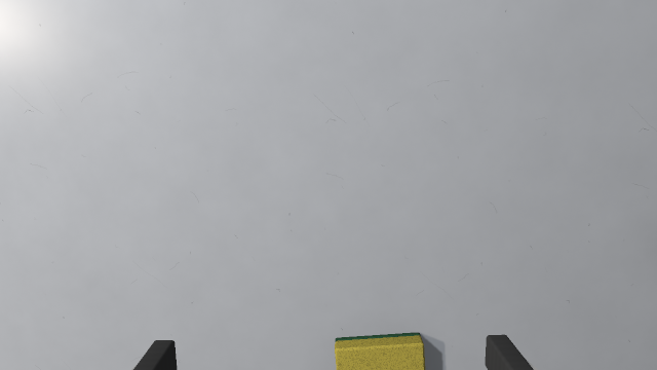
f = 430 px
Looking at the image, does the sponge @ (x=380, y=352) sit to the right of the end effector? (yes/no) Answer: Yes.
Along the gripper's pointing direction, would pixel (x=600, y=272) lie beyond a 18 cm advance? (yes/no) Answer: Yes.
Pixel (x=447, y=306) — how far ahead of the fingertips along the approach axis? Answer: Approximately 30.6 cm.
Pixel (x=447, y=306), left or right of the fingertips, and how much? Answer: 13.0 cm right.
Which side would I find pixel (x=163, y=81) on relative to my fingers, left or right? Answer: Left.
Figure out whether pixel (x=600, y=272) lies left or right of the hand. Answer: Right.
